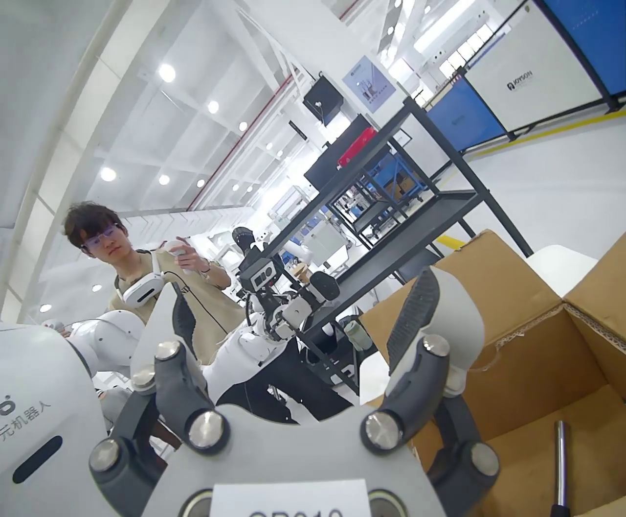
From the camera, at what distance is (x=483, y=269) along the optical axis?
0.951 feet

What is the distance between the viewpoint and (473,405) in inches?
12.52

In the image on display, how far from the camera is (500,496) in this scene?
0.269m

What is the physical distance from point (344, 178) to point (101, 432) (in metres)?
0.765

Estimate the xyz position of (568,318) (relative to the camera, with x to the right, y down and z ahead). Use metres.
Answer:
(0.300, 0.072, 0.253)

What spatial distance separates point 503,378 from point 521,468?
0.121 meters

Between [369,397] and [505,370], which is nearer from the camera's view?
[505,370]

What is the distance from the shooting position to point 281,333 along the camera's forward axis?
428mm

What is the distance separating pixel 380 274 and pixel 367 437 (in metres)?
0.735

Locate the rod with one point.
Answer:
(560, 460)

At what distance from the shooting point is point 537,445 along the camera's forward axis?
28.1 cm

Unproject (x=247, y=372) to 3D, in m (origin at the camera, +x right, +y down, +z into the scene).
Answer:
(-0.143, 0.272, 0.552)

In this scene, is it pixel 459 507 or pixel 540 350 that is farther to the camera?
pixel 540 350

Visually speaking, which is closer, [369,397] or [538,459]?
[538,459]

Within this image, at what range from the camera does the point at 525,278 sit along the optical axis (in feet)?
0.882

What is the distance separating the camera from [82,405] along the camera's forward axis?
32.3 cm

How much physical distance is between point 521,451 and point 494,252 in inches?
10.78

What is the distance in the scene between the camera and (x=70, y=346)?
1.183 feet
